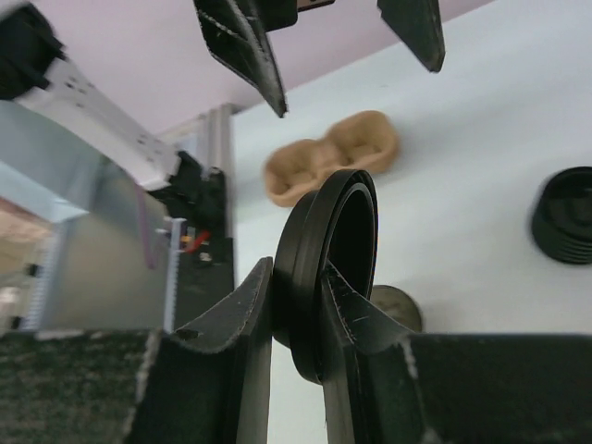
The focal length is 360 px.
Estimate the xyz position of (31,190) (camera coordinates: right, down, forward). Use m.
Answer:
(-0.571, -0.073, 0.761)

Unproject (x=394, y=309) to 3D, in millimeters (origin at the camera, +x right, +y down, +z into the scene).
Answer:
(98, 89, 378)

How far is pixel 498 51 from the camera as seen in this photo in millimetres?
600

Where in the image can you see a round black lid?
(342, 213)

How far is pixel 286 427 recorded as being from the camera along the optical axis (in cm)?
44.5

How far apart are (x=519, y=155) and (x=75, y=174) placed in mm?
903

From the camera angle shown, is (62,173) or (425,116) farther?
(62,173)

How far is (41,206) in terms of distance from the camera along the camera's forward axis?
2.672 ft

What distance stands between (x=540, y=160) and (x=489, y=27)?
0.31 m

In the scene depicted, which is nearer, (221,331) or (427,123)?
(221,331)

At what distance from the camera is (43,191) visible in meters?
0.77

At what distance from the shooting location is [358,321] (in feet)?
0.27

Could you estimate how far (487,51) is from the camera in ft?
2.00

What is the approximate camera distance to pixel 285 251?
127mm

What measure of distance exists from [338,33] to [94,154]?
0.66 m

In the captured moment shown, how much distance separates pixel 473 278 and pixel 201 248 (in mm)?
432

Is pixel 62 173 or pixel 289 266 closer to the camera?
pixel 289 266

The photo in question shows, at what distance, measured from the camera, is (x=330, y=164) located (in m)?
0.54
